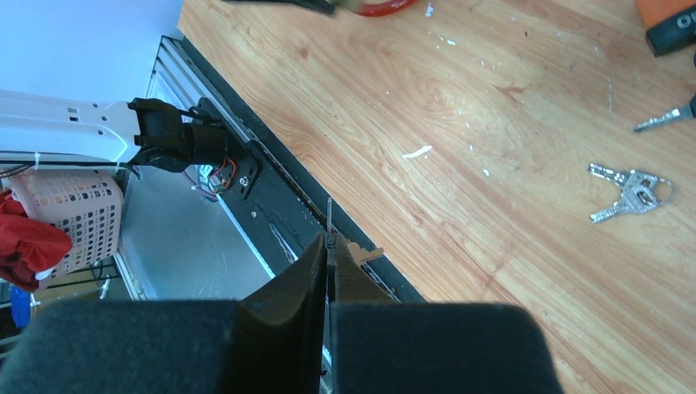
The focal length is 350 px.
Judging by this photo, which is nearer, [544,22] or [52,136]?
[544,22]

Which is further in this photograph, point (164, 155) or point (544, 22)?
point (164, 155)

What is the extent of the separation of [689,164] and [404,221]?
0.221 meters

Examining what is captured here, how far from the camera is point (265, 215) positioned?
510mm

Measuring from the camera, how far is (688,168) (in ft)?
0.758

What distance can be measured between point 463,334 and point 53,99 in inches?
19.04

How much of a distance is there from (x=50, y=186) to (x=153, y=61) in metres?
0.327

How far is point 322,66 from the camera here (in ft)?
1.414

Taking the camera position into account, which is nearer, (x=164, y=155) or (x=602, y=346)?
(x=602, y=346)

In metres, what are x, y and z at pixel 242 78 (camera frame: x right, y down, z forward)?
(-0.156, -0.178, 0.537)

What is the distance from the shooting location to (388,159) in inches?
14.86

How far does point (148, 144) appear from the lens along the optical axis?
435 mm

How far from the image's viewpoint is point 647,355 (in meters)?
0.249

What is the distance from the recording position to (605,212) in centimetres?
25.8

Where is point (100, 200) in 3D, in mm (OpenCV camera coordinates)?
(-535, 13, 767)

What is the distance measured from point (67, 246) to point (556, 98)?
34.33 inches

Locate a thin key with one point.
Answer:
(329,215)

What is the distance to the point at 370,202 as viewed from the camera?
39.5 centimetres
